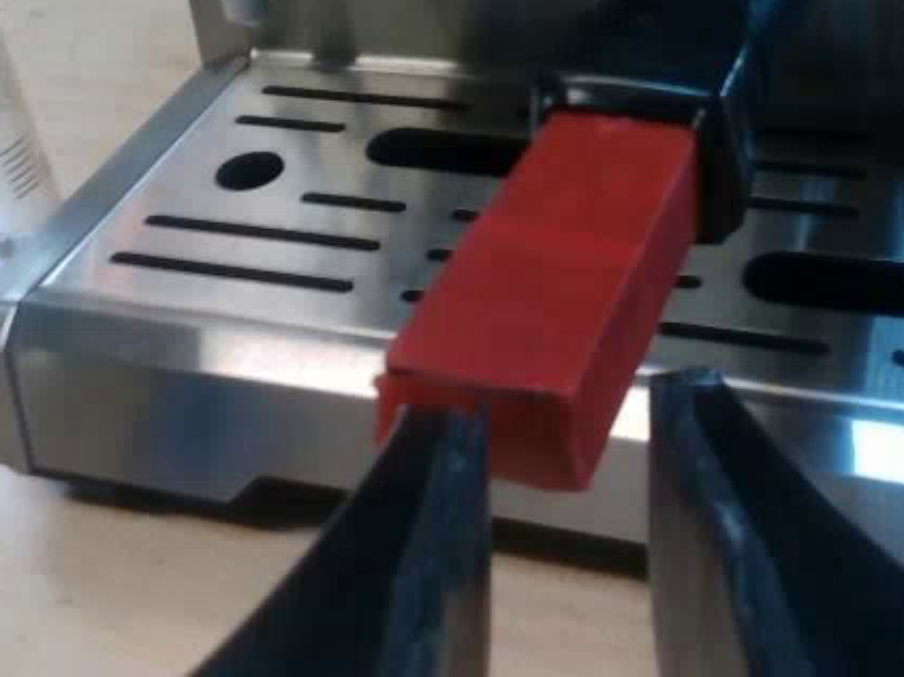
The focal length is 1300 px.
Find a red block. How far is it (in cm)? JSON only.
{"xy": [533, 329], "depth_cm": 13.0}
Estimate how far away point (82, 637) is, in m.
0.30
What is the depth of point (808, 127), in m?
0.33
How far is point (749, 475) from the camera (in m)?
0.09
